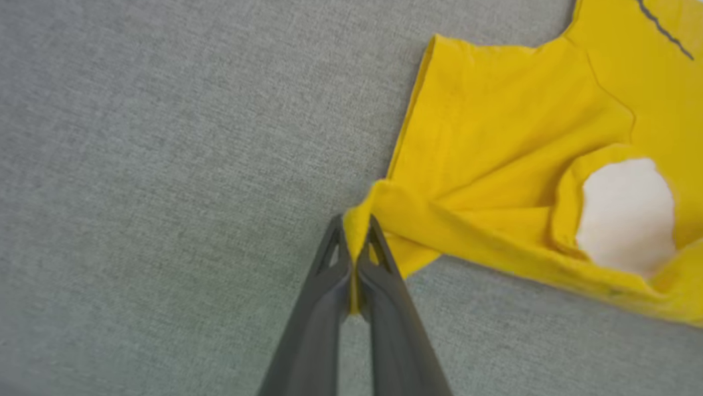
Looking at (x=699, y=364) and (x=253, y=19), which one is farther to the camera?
(x=699, y=364)

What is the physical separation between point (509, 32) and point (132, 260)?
18.3 cm

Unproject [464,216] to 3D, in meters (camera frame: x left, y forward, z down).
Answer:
(-0.041, 0.119, 0.007)

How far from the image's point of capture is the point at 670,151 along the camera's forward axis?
0.15 m

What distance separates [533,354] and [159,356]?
0.472 feet

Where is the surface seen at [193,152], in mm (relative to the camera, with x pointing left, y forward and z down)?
(57, 116, -17)

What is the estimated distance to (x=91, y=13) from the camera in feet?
0.38

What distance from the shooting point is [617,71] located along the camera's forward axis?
16.0 cm

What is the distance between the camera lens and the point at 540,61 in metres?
0.15

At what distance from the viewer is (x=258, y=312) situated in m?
0.12

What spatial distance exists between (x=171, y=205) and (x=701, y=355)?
0.806 ft

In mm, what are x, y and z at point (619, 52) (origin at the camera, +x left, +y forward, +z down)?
(-135, 163, -73)

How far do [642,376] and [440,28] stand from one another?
0.590 feet

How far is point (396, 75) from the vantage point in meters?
0.14

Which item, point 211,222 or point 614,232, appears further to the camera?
point 614,232

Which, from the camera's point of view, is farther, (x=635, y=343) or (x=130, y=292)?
(x=635, y=343)

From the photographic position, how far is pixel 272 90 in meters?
0.12

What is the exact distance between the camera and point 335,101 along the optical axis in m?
0.13

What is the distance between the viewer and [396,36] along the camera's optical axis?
13.8 cm

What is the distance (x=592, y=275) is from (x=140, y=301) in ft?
0.54

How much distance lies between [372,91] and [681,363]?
190 mm
